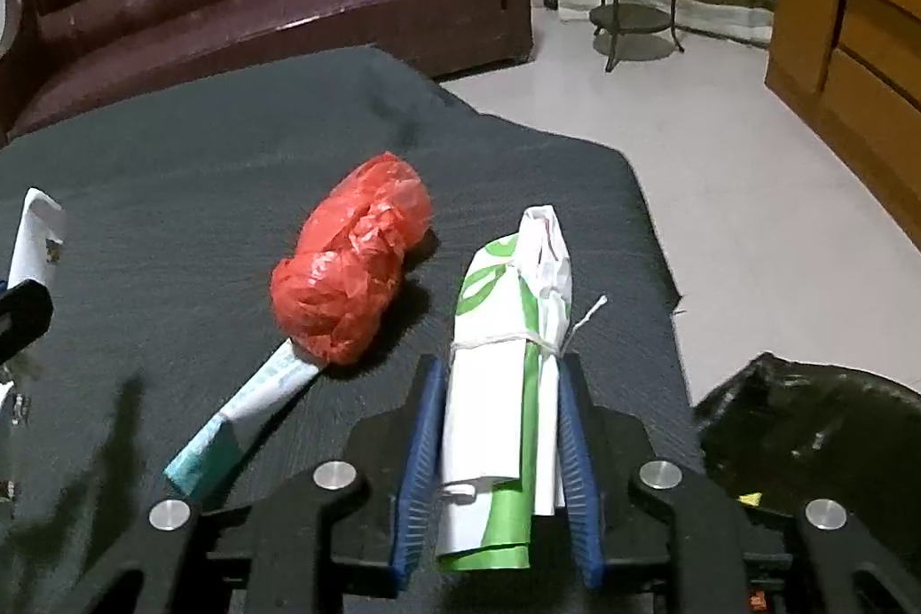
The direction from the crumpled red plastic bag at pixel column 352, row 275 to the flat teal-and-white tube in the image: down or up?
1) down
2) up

1) down

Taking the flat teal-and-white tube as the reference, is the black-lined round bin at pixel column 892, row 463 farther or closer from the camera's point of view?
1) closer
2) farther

2) farther

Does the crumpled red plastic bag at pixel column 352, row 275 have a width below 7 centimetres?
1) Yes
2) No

1) Yes

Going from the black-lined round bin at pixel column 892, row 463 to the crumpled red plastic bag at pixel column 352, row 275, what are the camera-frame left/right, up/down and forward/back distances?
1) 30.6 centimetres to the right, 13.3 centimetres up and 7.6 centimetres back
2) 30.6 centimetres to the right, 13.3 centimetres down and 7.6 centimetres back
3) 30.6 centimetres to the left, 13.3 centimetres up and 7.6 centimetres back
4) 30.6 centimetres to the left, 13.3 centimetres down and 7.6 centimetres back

3) 30.6 centimetres to the left, 13.3 centimetres up and 7.6 centimetres back

